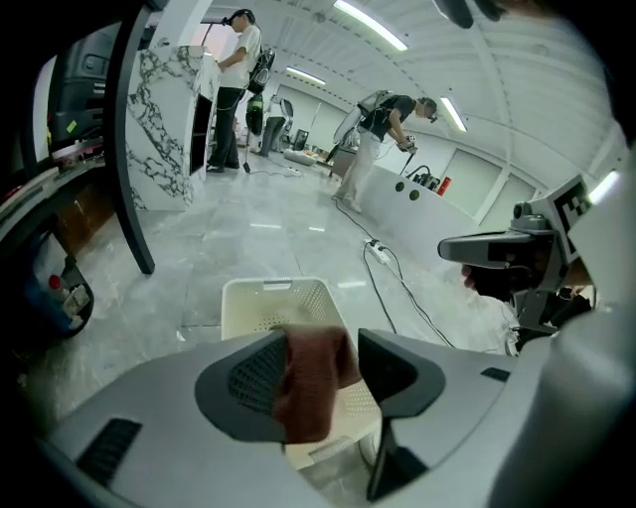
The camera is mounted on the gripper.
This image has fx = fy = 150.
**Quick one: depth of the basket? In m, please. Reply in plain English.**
It's roughly 0.310 m from the lens.

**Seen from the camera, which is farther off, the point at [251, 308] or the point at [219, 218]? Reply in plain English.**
The point at [219, 218] lies farther out.

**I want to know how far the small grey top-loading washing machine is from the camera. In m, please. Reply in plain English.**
I don't see the small grey top-loading washing machine anywhere in the frame.

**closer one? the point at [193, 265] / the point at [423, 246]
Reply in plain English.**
The point at [193, 265] is nearer.

